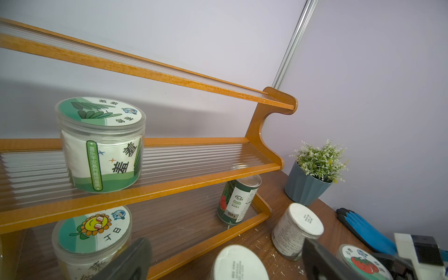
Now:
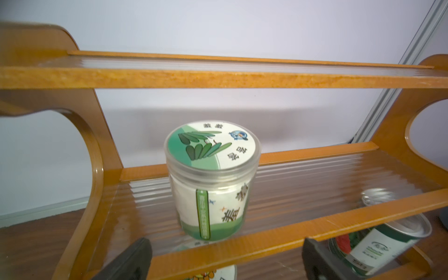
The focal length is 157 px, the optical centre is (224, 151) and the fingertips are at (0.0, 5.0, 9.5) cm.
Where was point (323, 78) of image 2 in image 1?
[179, 80]
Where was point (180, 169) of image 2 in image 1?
[69, 123]
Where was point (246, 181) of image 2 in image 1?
[133, 140]
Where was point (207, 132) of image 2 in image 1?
[101, 105]
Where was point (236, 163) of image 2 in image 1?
[122, 124]
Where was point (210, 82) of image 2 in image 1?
[96, 63]
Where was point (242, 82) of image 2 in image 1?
[122, 69]
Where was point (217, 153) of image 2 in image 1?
[107, 117]
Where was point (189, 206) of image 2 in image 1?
[80, 158]
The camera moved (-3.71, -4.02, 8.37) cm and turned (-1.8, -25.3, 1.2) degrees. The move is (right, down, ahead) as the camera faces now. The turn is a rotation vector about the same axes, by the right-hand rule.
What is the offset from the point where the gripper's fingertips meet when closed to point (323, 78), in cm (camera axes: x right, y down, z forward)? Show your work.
In image 1: (179, 80)
Lens distortion: small
With the camera's turn undone = (179, 80) rotated by (1.8, 25.3, -1.2) degrees = (248, 76)
Shift in x = 248 - 323 = -75 px
Pixels from centre = 248 - 224 = 24 px
Depth = (focal length · move right - pixels from centre · move ahead) / shift = (157 · (-3.71) - 24 · 8.37) / (-75) = (-582.47 - 200.88) / (-75) = -783.35 / (-75) = 10.4 cm
Right of the camera ≈ 6.6 cm
Down from the camera ≈ -4.5 cm
Offset = (right, down, depth) - fingertips = (6.6, -4.5, 10.4) - (0.0, 5.0, 9.5) = (6.6, -9.5, 0.9) cm
Would the fingertips close on that exact spot? no
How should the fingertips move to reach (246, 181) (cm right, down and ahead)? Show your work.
In image 1: (133, 140)
Lens distortion: small
With the camera's turn undone = (133, 140) rotated by (1.8, 25.3, -1.2) degrees = (210, 138)
Shift in y = 138 - 181 = -43 px
Pixels from centre = 138 - 151 = -13 px
Depth = (focal length · move down - pixels from centre · move ahead) / shift = (157 · (-4.02) - (-13) · 8.37) / (-43) = (-631.14 - (-108.81)) / (-43) = -522.33 / (-43) = 12.1 cm
Right of the camera ≈ 1.7 cm
Down from the camera ≈ 2.1 cm
Offset = (right, down, depth) - fingertips = (1.7, 2.1, 12.1) - (0.0, 5.0, 9.5) = (1.7, -2.9, 2.6) cm
Would the fingertips close on that exact spot? no
